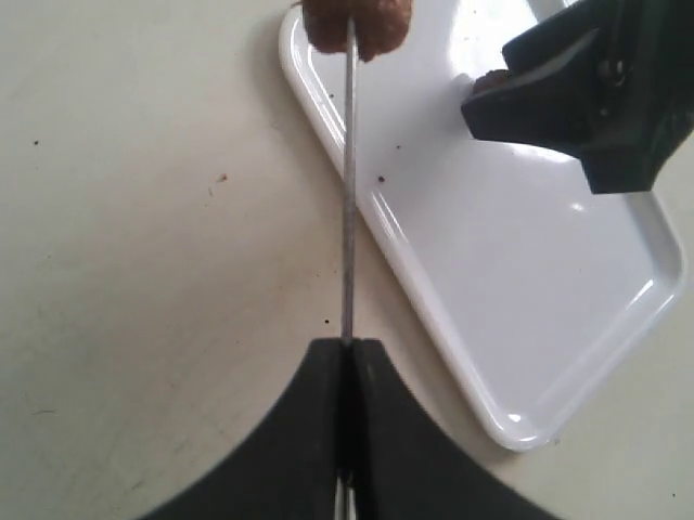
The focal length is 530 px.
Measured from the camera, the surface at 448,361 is 273 mm away.
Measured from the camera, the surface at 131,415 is 213 mm away.
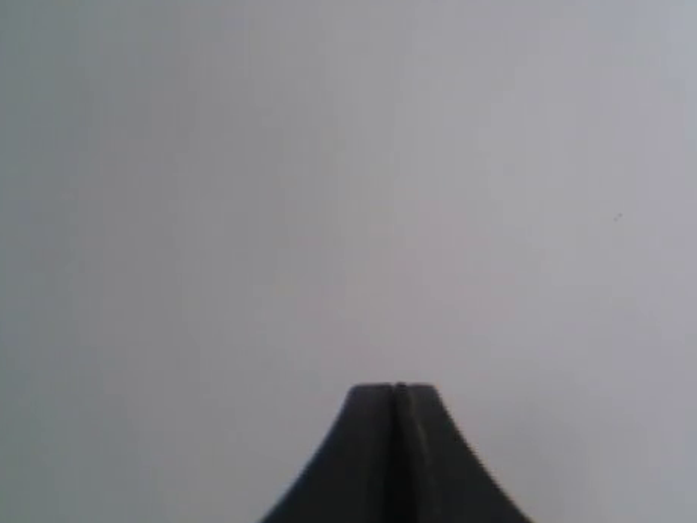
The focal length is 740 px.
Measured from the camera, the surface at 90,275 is 552 mm away.
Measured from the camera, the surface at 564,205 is 526 mm away.
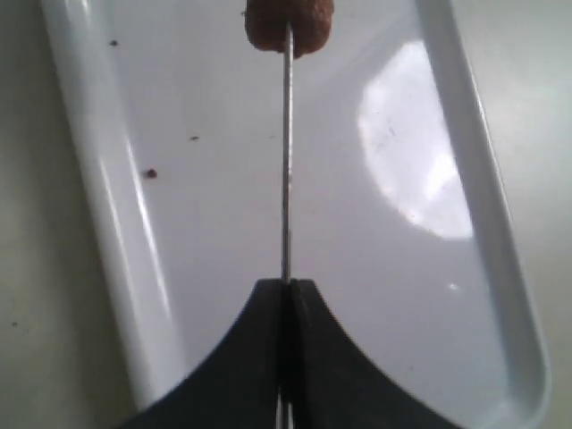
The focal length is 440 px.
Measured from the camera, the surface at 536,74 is 278 mm away.
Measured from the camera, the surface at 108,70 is 154 mm away.
